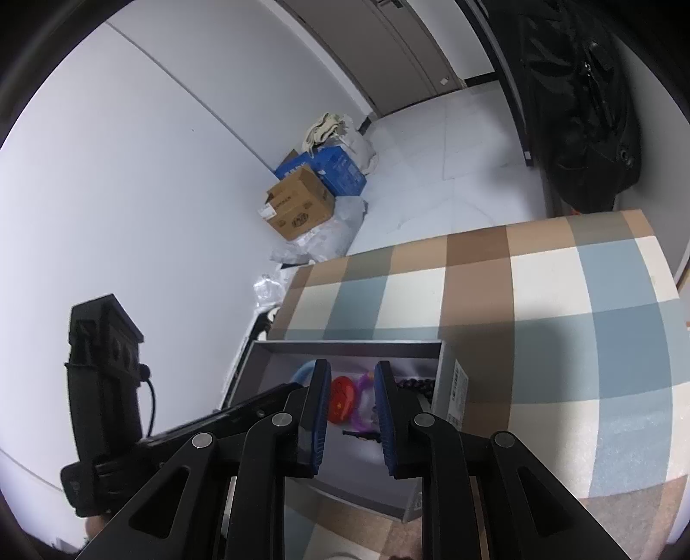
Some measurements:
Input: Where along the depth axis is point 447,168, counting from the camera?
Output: roughly 103.8 cm
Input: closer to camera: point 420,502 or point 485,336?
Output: point 420,502
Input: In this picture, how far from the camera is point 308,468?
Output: roughly 6.4 cm
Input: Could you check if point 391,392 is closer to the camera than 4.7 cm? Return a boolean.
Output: false
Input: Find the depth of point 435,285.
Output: roughly 23.3 cm
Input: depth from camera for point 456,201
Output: roughly 89.4 cm
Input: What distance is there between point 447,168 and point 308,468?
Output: roughly 124.5 cm
